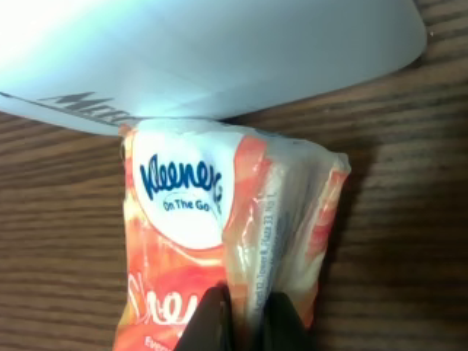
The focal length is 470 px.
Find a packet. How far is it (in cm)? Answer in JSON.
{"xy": [234, 188], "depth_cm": 9.0}
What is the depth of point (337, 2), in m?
0.075
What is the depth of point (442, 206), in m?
0.102
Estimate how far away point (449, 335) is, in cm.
10.1
